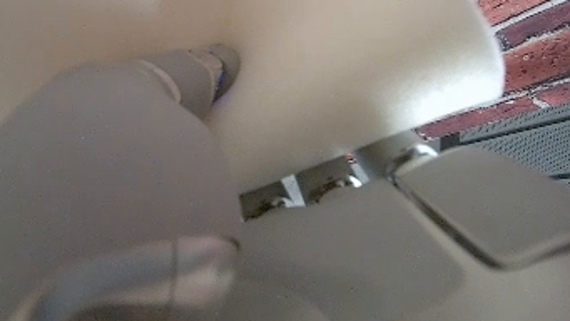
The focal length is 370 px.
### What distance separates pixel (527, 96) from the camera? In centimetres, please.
65.8 centimetres, roughly.

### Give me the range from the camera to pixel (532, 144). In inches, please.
55.8 inches or so.

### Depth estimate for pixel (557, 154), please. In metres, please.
Somewhere near 1.372 metres.

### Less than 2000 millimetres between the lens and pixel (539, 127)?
Yes.

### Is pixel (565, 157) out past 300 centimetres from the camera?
No.

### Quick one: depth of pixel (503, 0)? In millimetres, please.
Maybe 530 millimetres.

